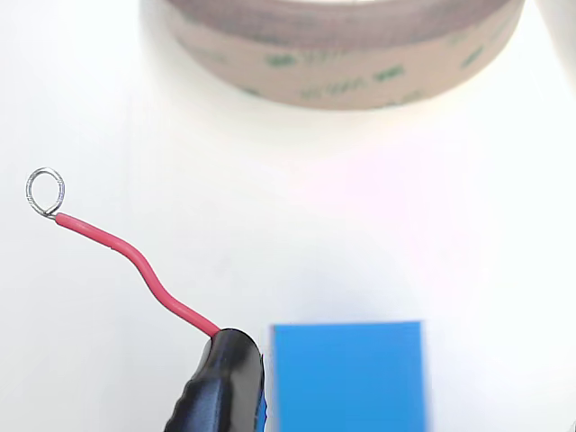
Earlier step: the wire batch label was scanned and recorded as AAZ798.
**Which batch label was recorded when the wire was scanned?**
AAZ798

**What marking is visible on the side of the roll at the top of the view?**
It bears repeated green printed markings.

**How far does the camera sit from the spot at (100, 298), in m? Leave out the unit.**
0.264

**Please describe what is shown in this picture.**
A dark gripper tip holds a red wire ending in a bare metal loop above a white surface, with a blue square-looking object and part of a roll of tape also in view.

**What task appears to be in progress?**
Handling a looped red wire

